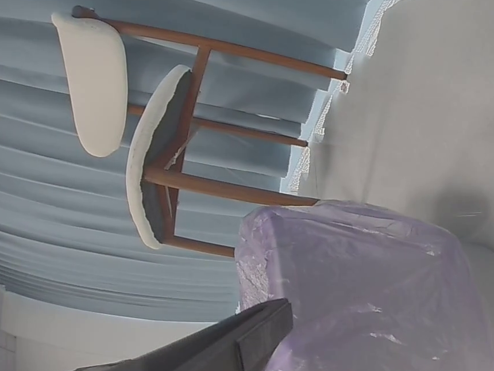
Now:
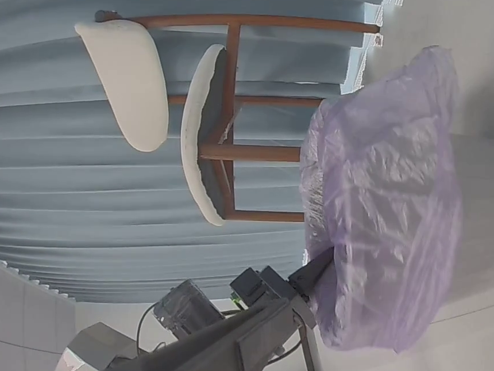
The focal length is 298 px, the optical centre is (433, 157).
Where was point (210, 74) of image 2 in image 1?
[169, 96]
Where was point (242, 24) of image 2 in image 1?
[212, 48]
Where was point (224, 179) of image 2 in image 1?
[166, 203]
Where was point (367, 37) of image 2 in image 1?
[334, 83]
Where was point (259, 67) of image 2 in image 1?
[223, 93]
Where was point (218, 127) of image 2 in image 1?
[169, 150]
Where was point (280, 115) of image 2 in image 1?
[237, 145]
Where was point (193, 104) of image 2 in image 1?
[147, 125]
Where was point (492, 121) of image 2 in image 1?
[436, 190]
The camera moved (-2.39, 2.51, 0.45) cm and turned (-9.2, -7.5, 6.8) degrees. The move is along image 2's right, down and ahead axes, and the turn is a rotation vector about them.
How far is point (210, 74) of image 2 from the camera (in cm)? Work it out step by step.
Same point in image 1: (169, 96)
Lens distortion: too large to triangulate
Depth ≈ 47.9 cm
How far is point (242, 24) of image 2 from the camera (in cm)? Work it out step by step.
Same point in image 1: (212, 48)
Lens distortion: too large to triangulate
Depth ≈ 61.6 cm
